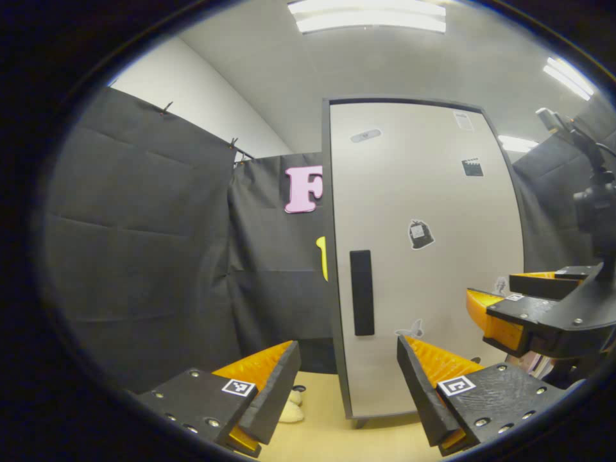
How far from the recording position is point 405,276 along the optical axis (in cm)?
30.8

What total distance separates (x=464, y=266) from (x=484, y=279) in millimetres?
58

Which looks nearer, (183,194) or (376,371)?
(376,371)

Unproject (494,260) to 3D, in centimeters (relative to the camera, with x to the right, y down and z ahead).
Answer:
(35.1, 6.4, 26.8)

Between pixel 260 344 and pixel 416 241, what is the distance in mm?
1073

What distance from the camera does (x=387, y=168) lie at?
342 millimetres

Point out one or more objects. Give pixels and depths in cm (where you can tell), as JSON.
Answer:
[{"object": "light wooden tabletop", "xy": [330, 439]}, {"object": "cabinet door", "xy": [427, 257], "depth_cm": 30.5}]

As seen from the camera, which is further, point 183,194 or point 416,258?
point 183,194

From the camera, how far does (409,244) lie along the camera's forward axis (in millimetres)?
315

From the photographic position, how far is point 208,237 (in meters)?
1.03

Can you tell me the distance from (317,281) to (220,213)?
0.72 metres

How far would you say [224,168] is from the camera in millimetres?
1240

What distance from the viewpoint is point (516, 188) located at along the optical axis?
263mm

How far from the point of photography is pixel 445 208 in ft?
1.01

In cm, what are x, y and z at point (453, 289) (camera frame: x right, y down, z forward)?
(25.5, 12.1, 28.3)

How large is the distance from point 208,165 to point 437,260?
1.27 metres

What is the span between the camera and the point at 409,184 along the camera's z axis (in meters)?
0.33
